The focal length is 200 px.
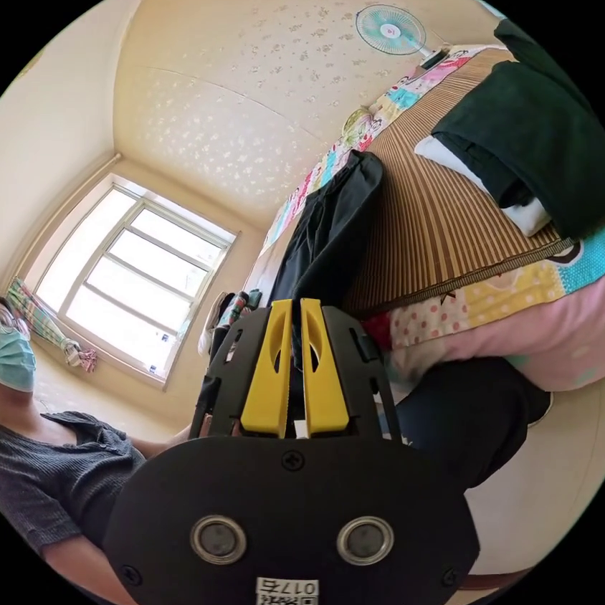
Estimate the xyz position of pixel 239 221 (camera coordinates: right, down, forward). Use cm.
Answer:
(-76.0, -99.0, 227.6)

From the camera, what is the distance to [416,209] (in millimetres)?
306

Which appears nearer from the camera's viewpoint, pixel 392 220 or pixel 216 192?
pixel 392 220

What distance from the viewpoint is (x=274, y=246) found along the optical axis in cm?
131.6

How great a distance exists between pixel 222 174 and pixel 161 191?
83.9 cm

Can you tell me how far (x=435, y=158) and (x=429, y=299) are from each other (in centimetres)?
29.6

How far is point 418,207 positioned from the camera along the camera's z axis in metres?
0.31

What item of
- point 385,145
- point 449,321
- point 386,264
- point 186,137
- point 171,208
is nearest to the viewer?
point 449,321

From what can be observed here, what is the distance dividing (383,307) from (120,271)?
99.51 inches

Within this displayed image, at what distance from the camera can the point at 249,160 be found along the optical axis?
1.62m

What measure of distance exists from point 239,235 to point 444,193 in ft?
7.49

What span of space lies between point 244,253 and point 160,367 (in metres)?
1.52

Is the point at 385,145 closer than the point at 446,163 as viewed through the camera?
No

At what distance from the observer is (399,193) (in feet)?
1.21

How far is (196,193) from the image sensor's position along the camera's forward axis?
2.06 meters

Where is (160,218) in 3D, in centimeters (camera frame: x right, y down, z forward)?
(-176.5, -106.2, 202.0)

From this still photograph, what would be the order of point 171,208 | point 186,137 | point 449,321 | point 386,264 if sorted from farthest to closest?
point 171,208 → point 186,137 → point 386,264 → point 449,321

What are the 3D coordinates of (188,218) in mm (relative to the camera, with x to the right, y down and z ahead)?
(-1389, -1047, 2116)

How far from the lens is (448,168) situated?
0.26 m

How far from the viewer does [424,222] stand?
0.911 ft

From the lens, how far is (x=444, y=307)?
200 mm

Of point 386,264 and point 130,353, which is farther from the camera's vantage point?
point 130,353

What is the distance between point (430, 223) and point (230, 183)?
2.23 m
